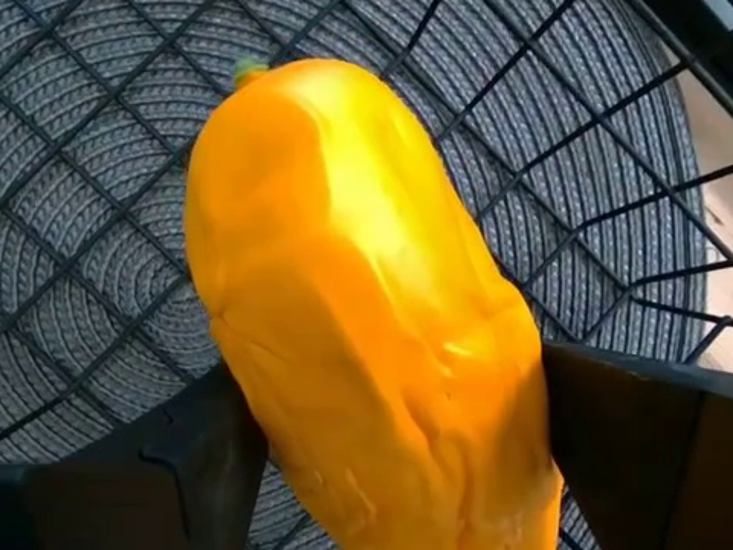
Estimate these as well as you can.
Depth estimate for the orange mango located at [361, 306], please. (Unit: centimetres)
~7.1 cm.

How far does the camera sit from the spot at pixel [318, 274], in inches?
~2.7 in.

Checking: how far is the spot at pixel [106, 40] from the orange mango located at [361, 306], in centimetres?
~14.9 cm.

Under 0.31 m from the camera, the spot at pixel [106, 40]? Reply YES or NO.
YES.

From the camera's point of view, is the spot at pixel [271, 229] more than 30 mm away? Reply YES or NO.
YES.

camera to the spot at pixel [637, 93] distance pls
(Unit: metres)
~0.175 m.

